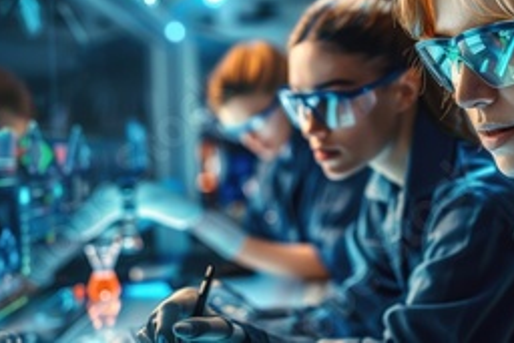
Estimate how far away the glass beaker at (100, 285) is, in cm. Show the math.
Edge pixels: (102, 245), (106, 329)
Real size ≈ 19.3 cm
Apparent size = sqrt((106 - 102)^2 + (329 - 245)^2) = 84 px
Focal length ≈ 940 px
Distance from the camera = focal length * real size / apparent size = 940 * 19.3 / 84 = 216.0 cm
